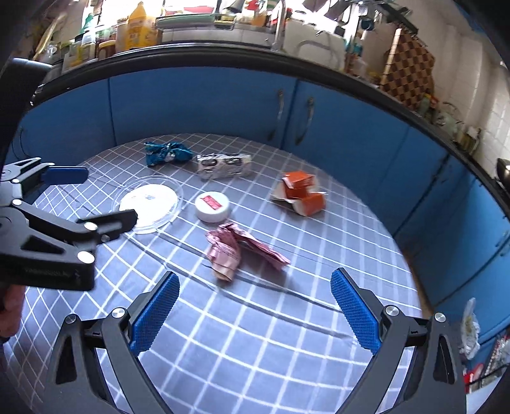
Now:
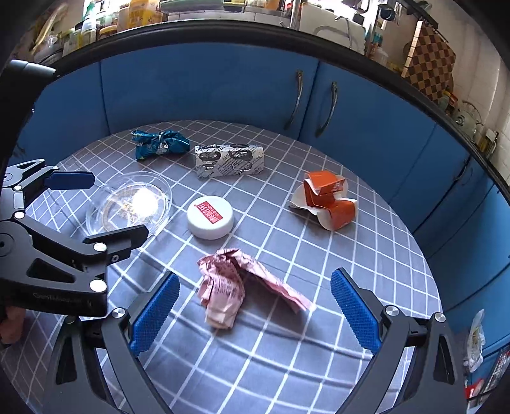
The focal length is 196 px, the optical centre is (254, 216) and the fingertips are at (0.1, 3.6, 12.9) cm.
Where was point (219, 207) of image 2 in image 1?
[219, 199]
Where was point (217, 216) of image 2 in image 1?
[217, 205]
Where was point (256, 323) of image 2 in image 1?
[249, 278]
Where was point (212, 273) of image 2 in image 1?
[216, 240]
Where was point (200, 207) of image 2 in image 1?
[204, 199]
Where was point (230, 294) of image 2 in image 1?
[230, 255]
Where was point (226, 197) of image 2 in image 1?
[223, 193]
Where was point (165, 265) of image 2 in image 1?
[179, 241]
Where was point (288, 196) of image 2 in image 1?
[271, 191]
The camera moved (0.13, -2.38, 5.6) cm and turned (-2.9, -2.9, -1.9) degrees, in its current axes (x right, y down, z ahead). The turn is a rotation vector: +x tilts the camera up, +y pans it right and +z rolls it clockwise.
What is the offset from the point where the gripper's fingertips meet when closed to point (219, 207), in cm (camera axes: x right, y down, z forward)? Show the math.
Match in image 1: (219, 199)
Lens distortion: small
Without the rotation = (219, 199) rotated by (2.9, 2.9, 1.9) degrees = (230, 188)
Parallax in y = 188 - 207 = -19 px
Pixels from centre = 188 - 216 = -28 px
Depth = (focal length * move down - pixels from centre * move ahead) / parallax = (196 * (-2.38) - (-28) * 5.6) / (-19) = (-466.48 - (-156.8)) / (-19) = -309.68 / (-19) = 16.3 cm
Right of the camera = (x - centre x) * depth / focal length = (219 - 254) * 16.3 / 196 = -2.9 cm
Down from the camera = (y - centre y) * depth / focal length = (207 - 216) * 16.3 / 196 = -0.7 cm
From the fingertips = (right, down, depth) - fingertips = (-2.9, -0.7, 16.3) - (0.1, 3.6, 12.9) = (-3.0, -4.3, 3.4) cm
Would closing now pinch that exact spot? no
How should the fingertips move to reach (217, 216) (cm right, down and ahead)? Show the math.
Match in image 1: (217, 205)
Lens distortion: small
Without the rotation = (217, 205) rotated by (2.9, 2.9, 1.9) degrees = (228, 194)
Parallax in y = 194 - 216 = -22 px
Pixels from centre = 194 - 216 = -22 px
Depth = (focal length * move down - pixels from centre * move ahead) / parallax = (196 * (-2.38) - (-22) * 5.6) / (-22) = (-466.48 - (-123.2)) / (-22) = -343.28 / (-22) = 15.6 cm
Right of the camera = (x - centre x) * depth / focal length = (217 - 254) * 15.6 / 196 = -2.9 cm
Down from the camera = (y - centre y) * depth / focal length = (216 - 216) * 15.6 / 196 = 0.0 cm
From the fingertips = (right, down, depth) - fingertips = (-2.9, 0.0, 15.6) - (0.1, 3.6, 12.9) = (-3.0, -3.6, 2.7) cm
Would closing now pinch that exact spot? no
